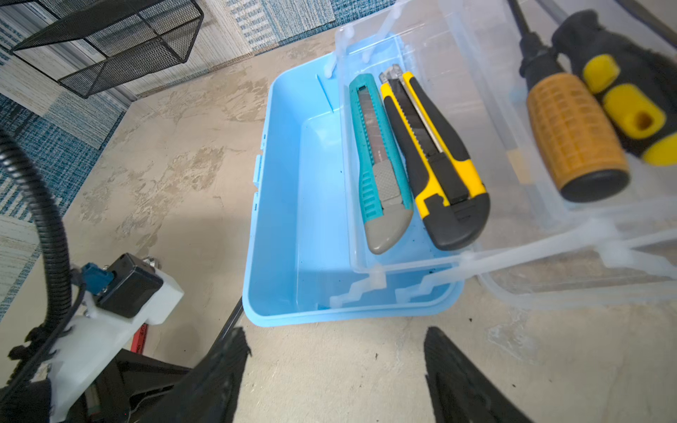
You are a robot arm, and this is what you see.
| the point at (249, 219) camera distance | 0.313 metres. |
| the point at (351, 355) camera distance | 0.206 metres. |
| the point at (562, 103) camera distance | 0.099 metres. |
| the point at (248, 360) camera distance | 0.236 metres. |
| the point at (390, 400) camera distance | 0.184 metres. |
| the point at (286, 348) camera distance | 0.228 metres. |
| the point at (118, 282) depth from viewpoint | 0.159 metres. |
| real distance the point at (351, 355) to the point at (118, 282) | 0.181 metres. |
